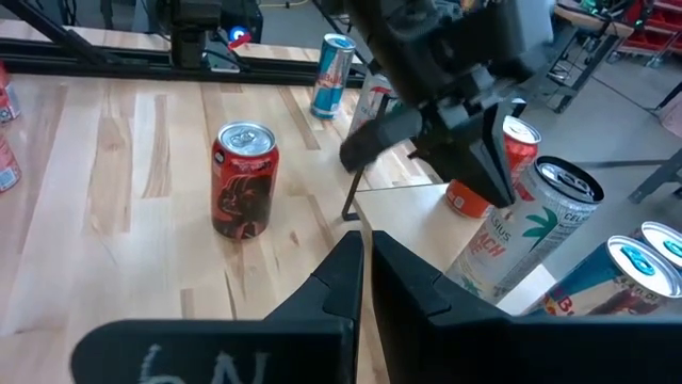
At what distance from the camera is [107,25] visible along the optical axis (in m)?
2.229

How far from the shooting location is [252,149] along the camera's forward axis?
1.047ft

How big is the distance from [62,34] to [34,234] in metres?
0.328

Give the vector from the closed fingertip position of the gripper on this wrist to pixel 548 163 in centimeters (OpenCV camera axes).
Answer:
(15.5, -3.9, 16.2)

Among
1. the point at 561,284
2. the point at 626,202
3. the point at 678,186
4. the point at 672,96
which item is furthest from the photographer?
the point at 672,96

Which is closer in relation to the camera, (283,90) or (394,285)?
(394,285)

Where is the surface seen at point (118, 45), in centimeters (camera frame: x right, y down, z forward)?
(-40.3, -26.4, 63.0)

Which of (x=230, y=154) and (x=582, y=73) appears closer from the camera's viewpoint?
(x=230, y=154)

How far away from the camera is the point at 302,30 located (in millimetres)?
3211

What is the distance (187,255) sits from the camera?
0.361 metres

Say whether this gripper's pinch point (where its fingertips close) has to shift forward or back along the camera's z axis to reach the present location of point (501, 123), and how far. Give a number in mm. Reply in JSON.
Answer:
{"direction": "forward", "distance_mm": 144}

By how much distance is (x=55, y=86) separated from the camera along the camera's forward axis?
0.508 meters

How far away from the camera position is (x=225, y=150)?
0.313m

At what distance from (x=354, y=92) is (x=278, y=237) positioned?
42.6 cm

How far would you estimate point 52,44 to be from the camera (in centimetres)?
56.0

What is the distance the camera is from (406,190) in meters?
0.457

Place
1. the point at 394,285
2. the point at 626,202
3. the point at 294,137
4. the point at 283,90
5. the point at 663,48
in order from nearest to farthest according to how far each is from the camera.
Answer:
1. the point at 394,285
2. the point at 294,137
3. the point at 283,90
4. the point at 626,202
5. the point at 663,48

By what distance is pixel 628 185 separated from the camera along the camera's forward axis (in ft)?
8.178

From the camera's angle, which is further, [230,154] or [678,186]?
[678,186]

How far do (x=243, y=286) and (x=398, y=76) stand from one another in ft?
0.820

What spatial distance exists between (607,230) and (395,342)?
251.0cm

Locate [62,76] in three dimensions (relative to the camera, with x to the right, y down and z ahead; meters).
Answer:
(-0.427, -0.175, 0.531)

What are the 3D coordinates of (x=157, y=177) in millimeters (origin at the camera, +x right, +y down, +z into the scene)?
(-225, -15, 429)

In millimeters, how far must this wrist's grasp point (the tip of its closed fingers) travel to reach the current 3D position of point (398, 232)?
296

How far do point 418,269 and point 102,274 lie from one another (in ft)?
1.150

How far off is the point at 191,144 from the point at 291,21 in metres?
3.223

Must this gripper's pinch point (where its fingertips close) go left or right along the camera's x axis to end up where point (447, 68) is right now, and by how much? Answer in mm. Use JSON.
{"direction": "right", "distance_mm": 59}
